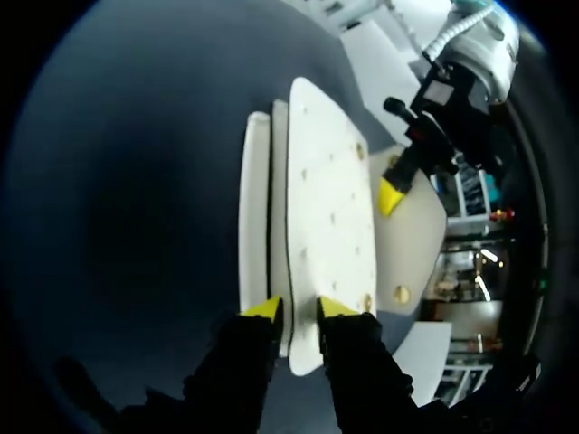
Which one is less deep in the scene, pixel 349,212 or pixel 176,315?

Going with pixel 176,315.

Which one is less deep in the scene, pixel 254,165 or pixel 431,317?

Going with pixel 254,165.

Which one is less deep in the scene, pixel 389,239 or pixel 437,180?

Going with pixel 389,239.

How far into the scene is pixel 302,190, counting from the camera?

Roughly 11.6 cm from the viewpoint.

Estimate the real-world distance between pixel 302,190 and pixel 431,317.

Around 459.3 cm, point to point.

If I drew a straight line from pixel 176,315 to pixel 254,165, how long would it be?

I get 12.2 cm.

